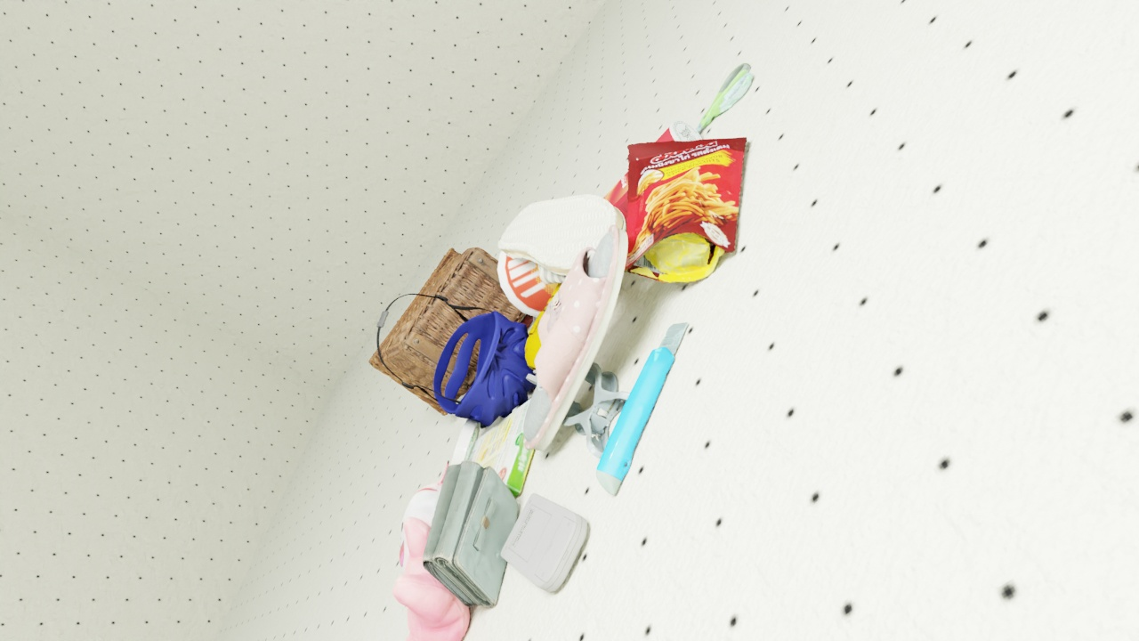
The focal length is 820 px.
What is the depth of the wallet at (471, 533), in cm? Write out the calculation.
Opposite edges: (491, 468), (458, 598)
Physical span parallel to the image plane ≈ 14.2 cm
Apparent span = sqrt((491 - 458)^2 + (598 - 468)^2) = 134 px
Distance from the camera = focal length * physical span / apparent span = 820 * 14.2 / 134 = 86.9 cm
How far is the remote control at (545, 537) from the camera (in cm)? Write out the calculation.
Opposite edges: (563, 506), (526, 579)
Physical span parallel to the image plane ≈ 7.9 cm
Apparent span = sqrt((563 - 526)^2 + (579 - 506)^2) = 82 px
Distance from the camera = focal length * physical span / apparent span = 820 * 7.9 / 82 = 79.0 cm
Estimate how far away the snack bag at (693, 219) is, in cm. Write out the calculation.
Opposite edges: (686, 141), (686, 282)
Physical span parallel to the image plane ≈ 15.2 cm
Apparent span = 282 - 141 = 141 px
Distance from the camera = focal length * physical span / apparent span = 820 * 15.2 / 141 = 88.4 cm
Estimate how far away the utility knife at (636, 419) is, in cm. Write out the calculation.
Opposite edges: (672, 325), (604, 489)
Physical span parallel to the image plane ≈ 16.8 cm
Apparent span = sqrt((672 - 604)^2 + (489 - 325)^2) = 178 px
Distance from the camera = focal length * physical span / apparent span = 820 * 16.8 / 178 = 77.4 cm
